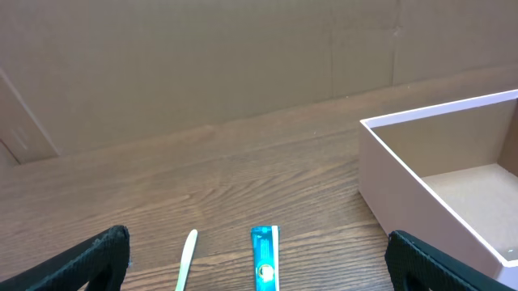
> Compute the distance along the gripper's forward axis from the finger tips to the toothpaste tube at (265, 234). Measure in centimetres.
15.5 cm
> Need the left-right offset of the toothpaste tube wrt the fingertips. Measure in centimetres.
0.6 cm to the right
